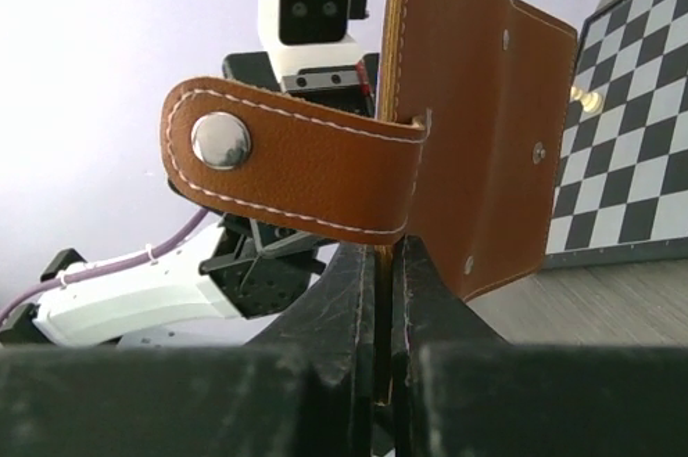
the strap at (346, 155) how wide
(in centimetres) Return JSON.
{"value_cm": 2.2}

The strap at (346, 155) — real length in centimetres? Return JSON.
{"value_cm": 4.4}

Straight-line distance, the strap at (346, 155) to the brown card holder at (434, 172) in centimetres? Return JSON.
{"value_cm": 4.3}

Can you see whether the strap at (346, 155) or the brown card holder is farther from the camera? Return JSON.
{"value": "brown card holder"}

